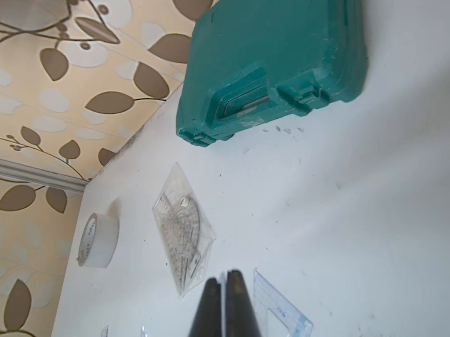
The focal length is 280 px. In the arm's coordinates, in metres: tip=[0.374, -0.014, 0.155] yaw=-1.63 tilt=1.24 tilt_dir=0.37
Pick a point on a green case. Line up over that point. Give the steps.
Green case: pixel (277, 58)
Spot straight below the gripper: (407, 309)
Gap right in the image ≈ -0.028 m
Gap up in the image ≈ 0.188 m
Image right, in the arm's axes = (cos(yaw), sin(yaw)) = (cos(-1.63), sin(-1.63)) = (-0.059, -0.998)
Image up, in the arm's axes = (-sin(yaw), cos(yaw)) = (0.998, -0.059)
Move = gap right · image right + gap up · image up = -0.028 · (-0.059, -0.998) + 0.188 · (0.998, -0.059) = (0.189, 0.017) m
Target = tip + move = (0.374, -0.014) + (0.189, 0.017) = (0.563, 0.003) m
Distance to move = √(0.189² + 0.017²) = 0.190 m
Lined up before the move (within 0.02 m)? 0.190 ≥ 0.02, so no
